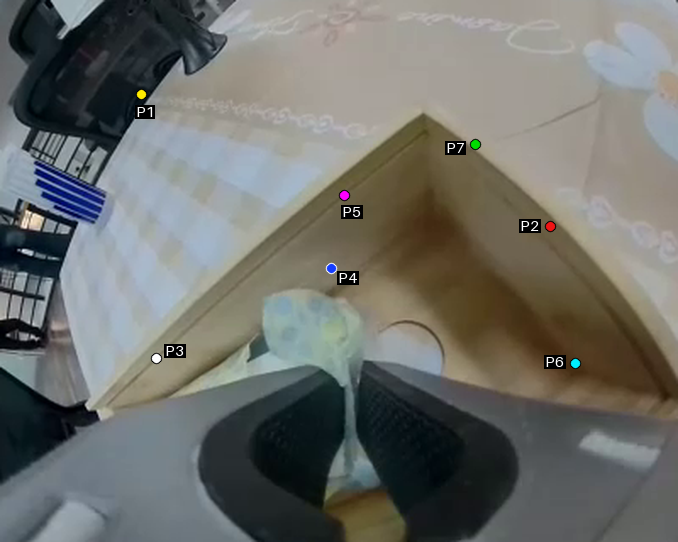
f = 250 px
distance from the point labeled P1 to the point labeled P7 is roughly 87 cm
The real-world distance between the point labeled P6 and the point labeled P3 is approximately 19 cm.
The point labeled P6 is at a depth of 10 cm.
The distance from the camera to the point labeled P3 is 10 cm.
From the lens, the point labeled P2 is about 5 cm away.
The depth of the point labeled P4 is 12 cm.
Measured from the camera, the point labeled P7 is 6 cm away.
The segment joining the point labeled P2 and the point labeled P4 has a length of 9 cm.
